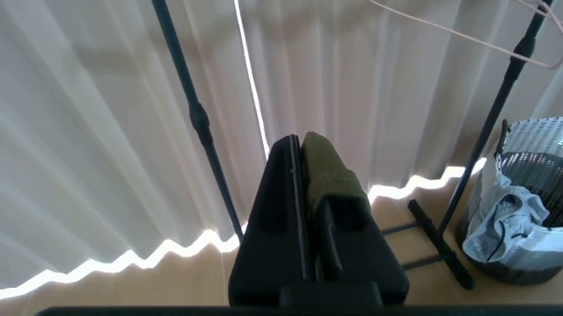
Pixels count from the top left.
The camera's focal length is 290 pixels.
shallower of the point at (43, 258) and the point at (389, 15): The point at (389, 15)
distance from camera to the point at (224, 246): 126 cm
the point at (516, 187) camera range: 79 cm
deeper object, the point at (484, 298) vs the point at (193, 80): The point at (484, 298)
